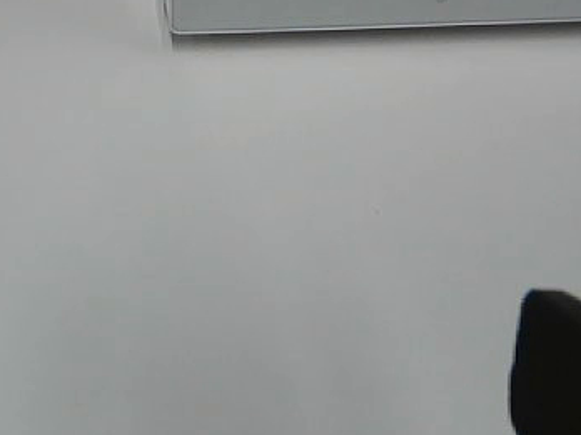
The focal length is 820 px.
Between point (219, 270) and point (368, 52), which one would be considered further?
point (368, 52)

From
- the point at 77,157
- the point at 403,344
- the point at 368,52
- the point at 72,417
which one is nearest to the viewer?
the point at 72,417

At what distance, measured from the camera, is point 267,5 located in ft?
1.621

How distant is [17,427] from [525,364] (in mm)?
294

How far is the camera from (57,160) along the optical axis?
0.455 m

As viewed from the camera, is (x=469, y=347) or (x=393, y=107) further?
(x=393, y=107)

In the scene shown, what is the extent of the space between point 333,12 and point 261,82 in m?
0.062

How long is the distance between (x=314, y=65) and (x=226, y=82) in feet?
0.192

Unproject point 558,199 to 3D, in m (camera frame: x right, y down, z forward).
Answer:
(0.145, -0.011, 0.475)

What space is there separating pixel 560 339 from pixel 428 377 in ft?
0.971

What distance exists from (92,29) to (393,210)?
0.228 meters

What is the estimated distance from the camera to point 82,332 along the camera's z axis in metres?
0.396

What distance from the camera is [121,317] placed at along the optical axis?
0.403 meters

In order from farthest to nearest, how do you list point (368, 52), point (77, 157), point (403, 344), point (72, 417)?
point (368, 52) > point (77, 157) > point (403, 344) > point (72, 417)

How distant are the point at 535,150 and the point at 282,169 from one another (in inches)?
5.75

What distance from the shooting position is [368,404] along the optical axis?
39.3 centimetres

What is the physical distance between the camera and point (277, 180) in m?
0.462

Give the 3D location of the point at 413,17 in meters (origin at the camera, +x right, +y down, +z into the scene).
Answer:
(0.077, -0.126, 0.522)

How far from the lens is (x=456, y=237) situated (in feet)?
1.482

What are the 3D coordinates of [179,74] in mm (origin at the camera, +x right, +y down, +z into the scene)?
(-69, -89, 505)

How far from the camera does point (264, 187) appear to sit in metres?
0.459

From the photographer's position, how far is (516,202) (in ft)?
1.542
